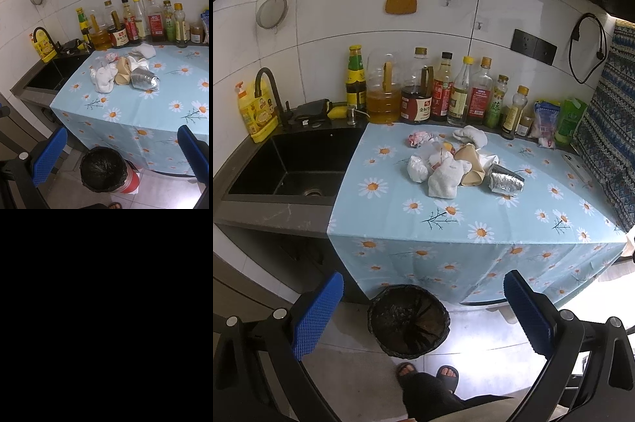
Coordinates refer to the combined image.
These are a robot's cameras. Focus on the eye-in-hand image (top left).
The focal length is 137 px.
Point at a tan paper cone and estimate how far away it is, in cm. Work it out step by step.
Position in the image: (122, 73)
Edges: (122, 56), (122, 84)
Span in pixels = 84 - 56 = 28 px
True span: about 9.4 cm
Depth = focal length * true span / span in pixels = 137 * 9.4 / 28 = 46.0 cm
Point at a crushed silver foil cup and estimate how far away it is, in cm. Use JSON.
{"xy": [145, 80], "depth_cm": 38.6}
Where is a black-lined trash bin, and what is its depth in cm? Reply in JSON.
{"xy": [103, 169], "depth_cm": 69.5}
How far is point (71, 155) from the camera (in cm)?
122.0
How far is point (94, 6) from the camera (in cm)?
66.5
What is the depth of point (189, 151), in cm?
8.5
